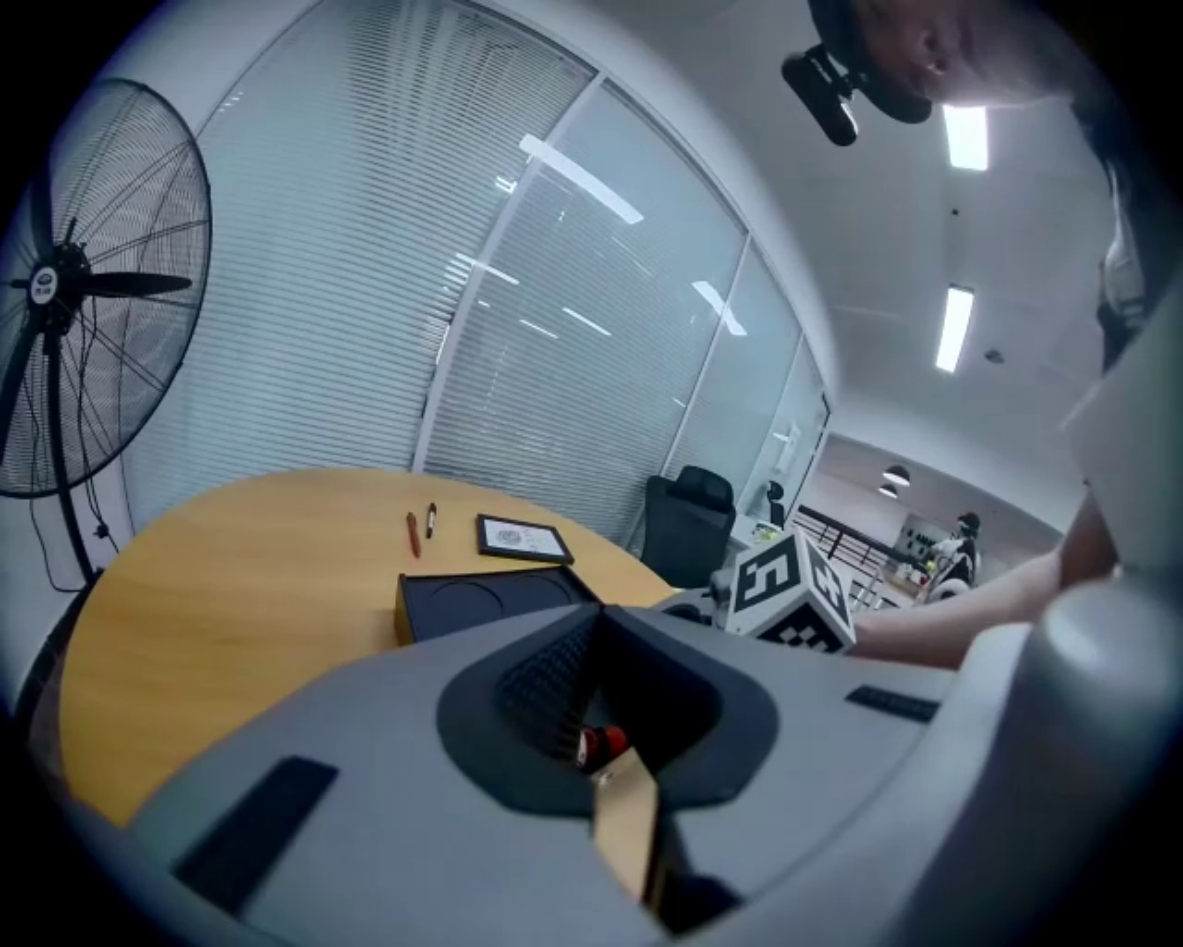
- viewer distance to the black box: 0.252 m
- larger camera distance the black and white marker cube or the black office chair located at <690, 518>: The black office chair
